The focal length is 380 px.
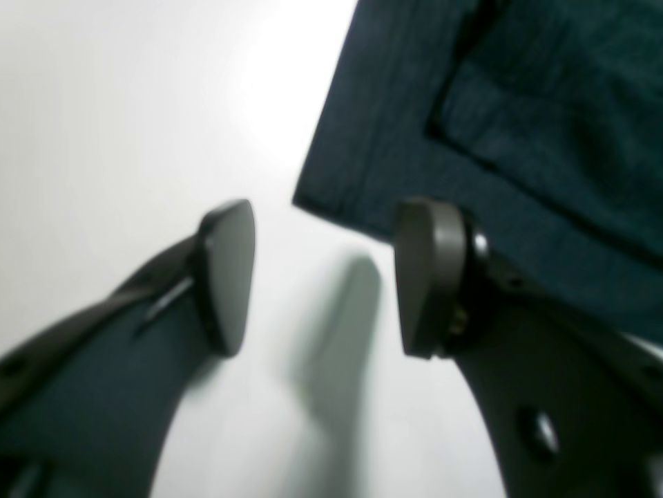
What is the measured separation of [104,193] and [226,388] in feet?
0.220

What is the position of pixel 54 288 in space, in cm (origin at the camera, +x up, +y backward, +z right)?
(-1.1, -10.2, -7.6)

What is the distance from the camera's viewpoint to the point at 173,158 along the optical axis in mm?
114

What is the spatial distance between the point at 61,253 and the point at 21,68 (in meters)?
0.054

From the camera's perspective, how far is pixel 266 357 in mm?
117

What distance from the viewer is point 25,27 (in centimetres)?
10.6

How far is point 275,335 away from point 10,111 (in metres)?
0.098

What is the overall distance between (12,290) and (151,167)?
0.049m

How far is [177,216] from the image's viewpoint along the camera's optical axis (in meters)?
0.112

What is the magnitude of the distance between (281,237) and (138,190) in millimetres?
44

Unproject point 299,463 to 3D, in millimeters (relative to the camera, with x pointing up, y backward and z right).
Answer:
(-68, -117, -10)

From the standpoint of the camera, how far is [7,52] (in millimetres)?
104

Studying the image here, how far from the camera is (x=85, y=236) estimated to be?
10.5 centimetres

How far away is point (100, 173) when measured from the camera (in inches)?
4.23

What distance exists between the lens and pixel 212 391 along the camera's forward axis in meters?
0.112

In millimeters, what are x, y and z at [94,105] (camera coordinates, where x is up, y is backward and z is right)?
(42, -109, -69)

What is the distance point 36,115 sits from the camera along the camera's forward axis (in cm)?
10.5

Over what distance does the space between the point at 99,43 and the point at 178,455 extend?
4.87 inches
